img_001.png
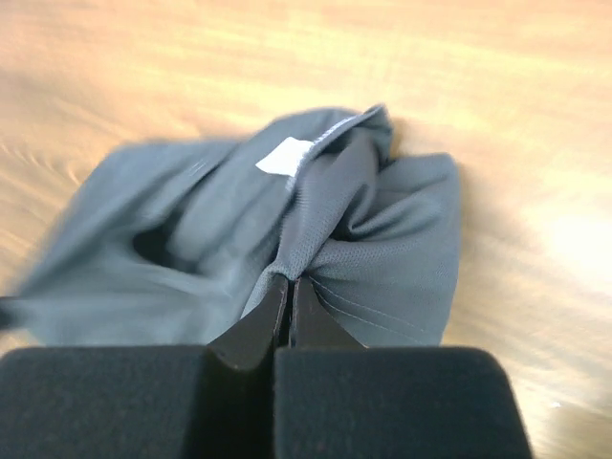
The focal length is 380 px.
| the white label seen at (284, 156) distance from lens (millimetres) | 243 |
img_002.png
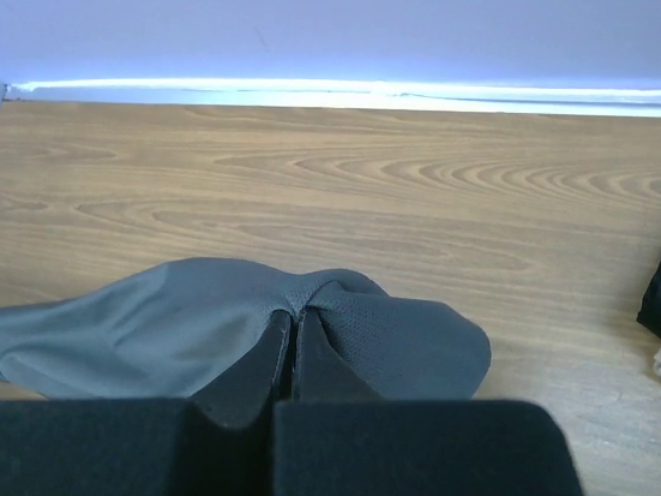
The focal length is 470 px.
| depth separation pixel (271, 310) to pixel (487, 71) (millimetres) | 283 |
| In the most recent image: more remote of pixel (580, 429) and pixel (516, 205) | pixel (516, 205) |
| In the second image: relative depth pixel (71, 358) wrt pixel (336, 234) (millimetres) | -107 |
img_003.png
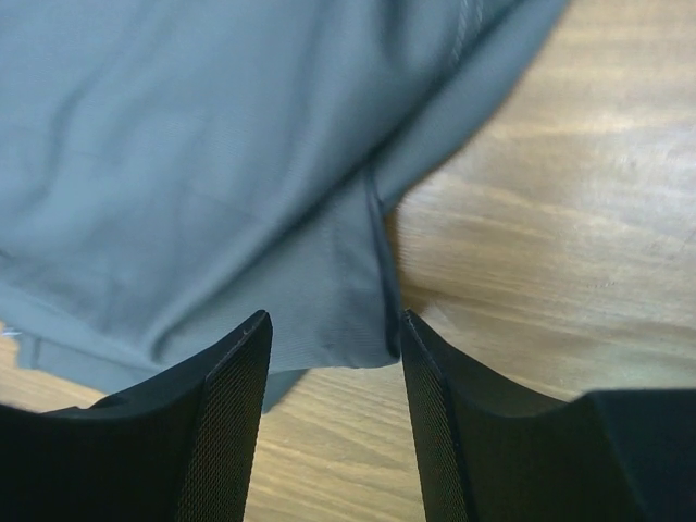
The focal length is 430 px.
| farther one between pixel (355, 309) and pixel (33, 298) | pixel (33, 298) |
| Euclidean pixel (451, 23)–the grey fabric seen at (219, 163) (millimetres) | 112 |
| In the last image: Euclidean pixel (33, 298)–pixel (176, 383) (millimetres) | 234 |
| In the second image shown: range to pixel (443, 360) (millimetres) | 163 |
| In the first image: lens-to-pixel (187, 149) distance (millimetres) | 277 |
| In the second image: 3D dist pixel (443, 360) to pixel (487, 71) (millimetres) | 344 |
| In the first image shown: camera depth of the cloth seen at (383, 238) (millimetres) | 180 |
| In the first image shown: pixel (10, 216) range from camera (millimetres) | 398 |
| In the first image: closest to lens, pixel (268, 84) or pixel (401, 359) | pixel (401, 359) |
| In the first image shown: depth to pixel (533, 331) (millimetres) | 212 |
